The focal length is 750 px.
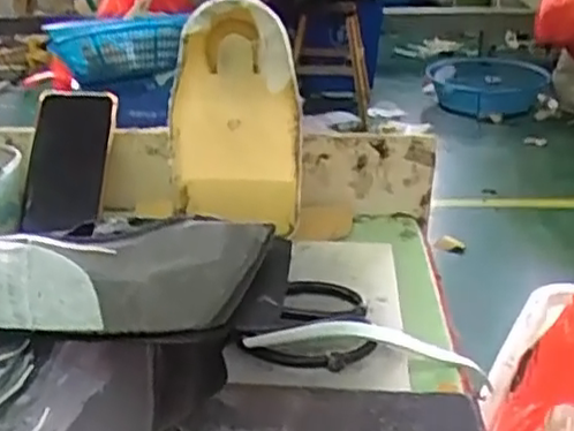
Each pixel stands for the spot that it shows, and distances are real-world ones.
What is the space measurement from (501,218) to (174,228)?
203.5cm

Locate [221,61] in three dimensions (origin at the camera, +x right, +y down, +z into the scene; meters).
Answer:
(-0.052, -0.121, 0.597)

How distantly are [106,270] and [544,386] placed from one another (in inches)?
15.96

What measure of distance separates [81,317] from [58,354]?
0.03 m

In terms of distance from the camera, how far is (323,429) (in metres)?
0.43

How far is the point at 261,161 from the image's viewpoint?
614mm

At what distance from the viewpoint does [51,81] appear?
7.341 feet

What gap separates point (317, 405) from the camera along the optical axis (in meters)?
0.46

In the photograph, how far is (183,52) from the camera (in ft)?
1.93

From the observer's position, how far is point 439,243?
216.4 centimetres

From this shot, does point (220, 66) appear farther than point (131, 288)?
Yes

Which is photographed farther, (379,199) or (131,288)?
(379,199)

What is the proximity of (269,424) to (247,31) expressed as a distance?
0.30 m

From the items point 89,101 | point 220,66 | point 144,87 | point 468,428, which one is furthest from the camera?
point 144,87

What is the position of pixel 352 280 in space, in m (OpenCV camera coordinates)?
(0.050, 0.050, 0.582)

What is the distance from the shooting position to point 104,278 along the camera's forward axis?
1.292 ft

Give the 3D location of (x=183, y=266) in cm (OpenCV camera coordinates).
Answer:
(-5.5, 2.7, 40.2)

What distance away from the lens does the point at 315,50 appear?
276.3cm

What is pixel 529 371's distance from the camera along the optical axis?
26.24 inches

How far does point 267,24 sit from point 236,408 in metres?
0.29

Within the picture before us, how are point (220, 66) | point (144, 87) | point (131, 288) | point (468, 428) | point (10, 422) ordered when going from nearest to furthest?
point (10, 422) → point (131, 288) → point (468, 428) → point (220, 66) → point (144, 87)

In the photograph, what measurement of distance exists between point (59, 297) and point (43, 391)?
0.05 m

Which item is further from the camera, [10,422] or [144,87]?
[144,87]
